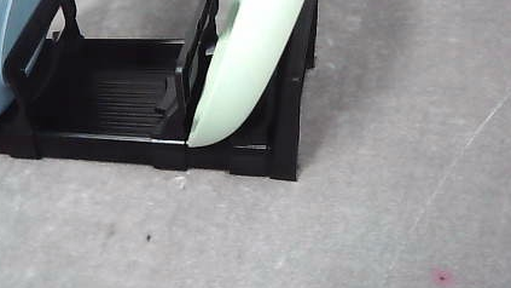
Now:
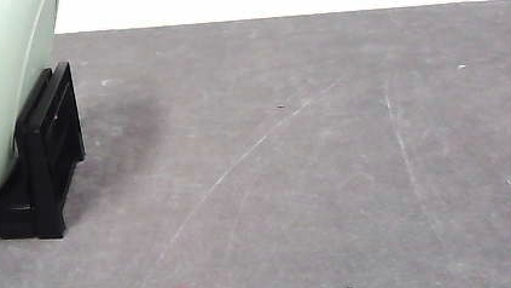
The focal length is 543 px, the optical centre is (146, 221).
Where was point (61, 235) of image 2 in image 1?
[294, 177]
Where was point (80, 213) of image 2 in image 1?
[315, 148]
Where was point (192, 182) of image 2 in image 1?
[454, 115]
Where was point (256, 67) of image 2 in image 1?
out of view
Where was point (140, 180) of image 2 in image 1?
[387, 107]
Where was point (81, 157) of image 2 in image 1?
[312, 64]
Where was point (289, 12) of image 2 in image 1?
out of view
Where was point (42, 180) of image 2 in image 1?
[289, 127]
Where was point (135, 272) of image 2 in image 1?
[384, 241]
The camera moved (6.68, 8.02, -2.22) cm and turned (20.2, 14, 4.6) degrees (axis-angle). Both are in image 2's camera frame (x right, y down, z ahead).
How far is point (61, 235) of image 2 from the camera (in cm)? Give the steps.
In image 1: (294, 177)
Lens distortion: small
Without the rotation = (294, 177) rotated by (-20.2, -14, -4.6) degrees = (163, 365)
Shift in y = 365 - 235 = 130 px
Pixels from centre = 365 - 221 = 144 px
Depth = (focal length · move down - pixels from centre · move ahead) / shift = (543 · 8.02 - 144 · (-2.22)) / 130 = (4354.86 - (-319.68)) / 130 = 4674.54 / 130 = 36.0 cm
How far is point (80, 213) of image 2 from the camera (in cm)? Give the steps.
In image 1: (315, 148)
Lens distortion: small
Without the rotation = (315, 148) rotated by (-20.2, -14, -4.6) degrees = (179, 334)
Shift in y = 334 - 213 = 121 px
Pixels from centre = 334 - 221 = 113 px
Depth = (focal length · move down - pixels from centre · move ahead) / shift = (543 · 8.02 - 113 · (-2.22)) / 121 = (4354.86 - (-250.86)) / 121 = 4605.72 / 121 = 38.1 cm
